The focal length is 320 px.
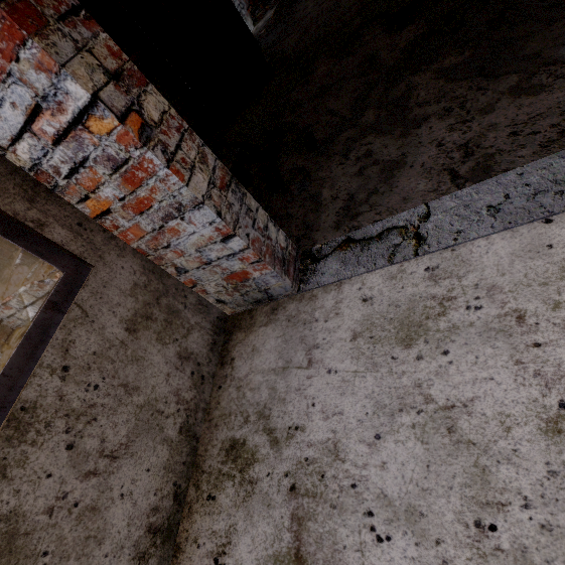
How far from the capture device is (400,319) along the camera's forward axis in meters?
1.30

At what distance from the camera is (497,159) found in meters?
1.45

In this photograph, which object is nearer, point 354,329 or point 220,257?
point 354,329

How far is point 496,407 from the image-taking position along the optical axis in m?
0.96

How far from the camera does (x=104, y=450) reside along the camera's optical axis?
3.96 ft

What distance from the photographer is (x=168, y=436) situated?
1.44 meters

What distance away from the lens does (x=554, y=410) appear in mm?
885

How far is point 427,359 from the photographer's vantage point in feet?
3.79

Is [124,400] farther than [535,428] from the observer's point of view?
Yes

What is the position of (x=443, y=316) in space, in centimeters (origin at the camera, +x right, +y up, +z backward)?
(60, -13, -121)

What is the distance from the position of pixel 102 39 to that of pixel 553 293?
1.71 m

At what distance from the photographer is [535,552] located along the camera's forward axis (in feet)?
2.50

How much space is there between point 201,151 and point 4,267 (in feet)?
4.62

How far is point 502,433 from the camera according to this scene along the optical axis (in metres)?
0.92

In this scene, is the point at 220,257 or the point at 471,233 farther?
the point at 220,257

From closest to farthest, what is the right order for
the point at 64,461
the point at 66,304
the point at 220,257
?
the point at 64,461 → the point at 66,304 → the point at 220,257

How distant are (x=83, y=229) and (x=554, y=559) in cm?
184

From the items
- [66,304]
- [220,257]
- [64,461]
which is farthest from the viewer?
[220,257]

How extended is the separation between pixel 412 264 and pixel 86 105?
1.35 metres

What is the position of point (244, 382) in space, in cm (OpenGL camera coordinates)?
(-19, -50, -161)

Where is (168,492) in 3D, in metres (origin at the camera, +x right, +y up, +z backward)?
(-0.49, -0.91, -1.37)

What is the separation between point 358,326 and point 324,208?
35.0 inches

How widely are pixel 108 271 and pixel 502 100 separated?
6.79ft
